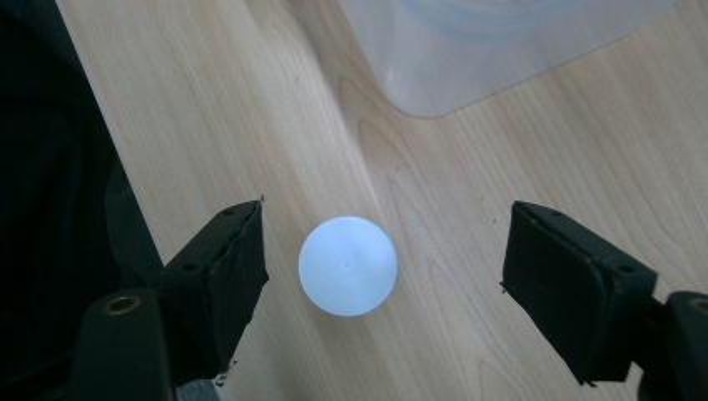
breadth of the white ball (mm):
39
